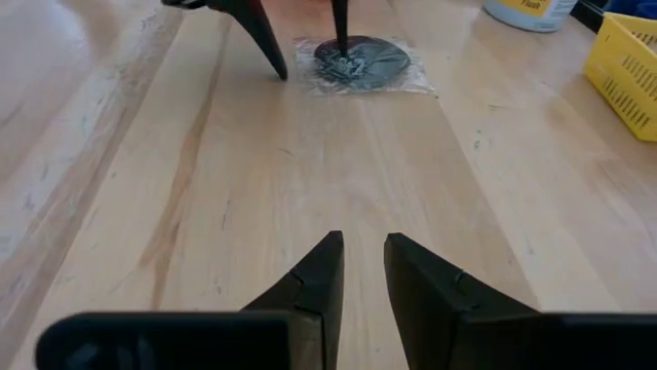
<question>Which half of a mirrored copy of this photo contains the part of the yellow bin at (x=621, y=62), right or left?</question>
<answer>Left.</answer>
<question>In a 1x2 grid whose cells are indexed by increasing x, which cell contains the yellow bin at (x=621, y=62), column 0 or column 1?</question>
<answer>Column 1.</answer>
